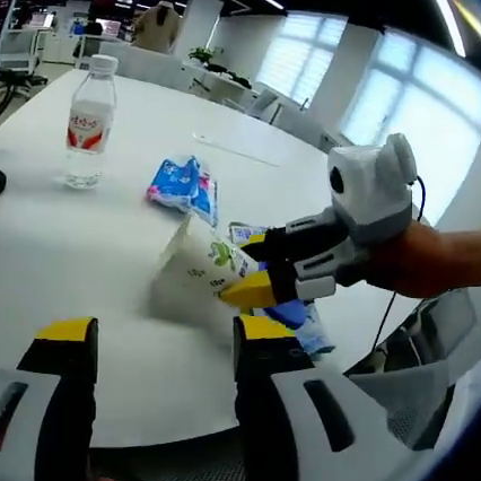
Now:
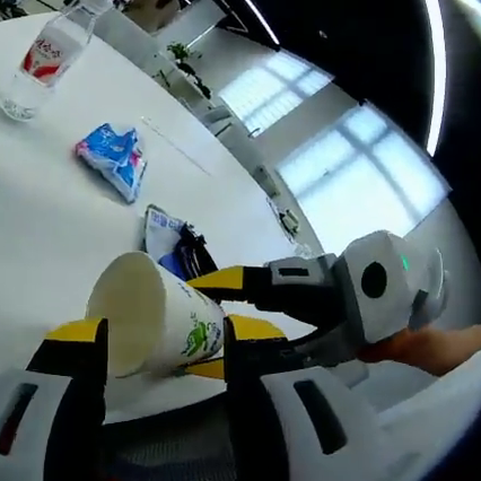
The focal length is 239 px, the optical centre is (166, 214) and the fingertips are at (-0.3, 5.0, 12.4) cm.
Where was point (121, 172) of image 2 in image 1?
[195, 202]
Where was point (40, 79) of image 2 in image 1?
[89, 149]
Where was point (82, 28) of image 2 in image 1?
[105, 90]
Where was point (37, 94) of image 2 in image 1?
[93, 162]
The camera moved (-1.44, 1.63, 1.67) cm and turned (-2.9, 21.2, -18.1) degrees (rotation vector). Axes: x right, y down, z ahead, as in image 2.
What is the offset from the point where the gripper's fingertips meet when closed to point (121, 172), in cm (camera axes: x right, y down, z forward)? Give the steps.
Same point in image 1: (195, 202)
Lens distortion: too large to triangulate
Estimated depth ≈ 31.3 cm
Right of the camera ≈ -6.1 cm
Down from the camera ≈ -5.7 cm
Offset = (right, down, depth) - fingertips = (-6.1, -5.7, 31.3) - (-0.3, 5.0, 12.4) = (-5.8, -10.7, 18.9) cm
Would the fingertips close on that exact spot? no
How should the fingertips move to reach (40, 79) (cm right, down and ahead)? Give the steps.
Same point in image 1: (89, 149)
Lens distortion: too large to triangulate
Estimated depth ≈ 19.9 cm
Right of the camera ≈ -13.5 cm
Down from the camera ≈ -14.4 cm
Offset = (right, down, depth) - fingertips = (-13.5, -14.4, 19.9) - (-0.3, 5.0, 12.4) = (-13.2, -19.4, 7.5) cm
Would the fingertips close on that exact spot? no
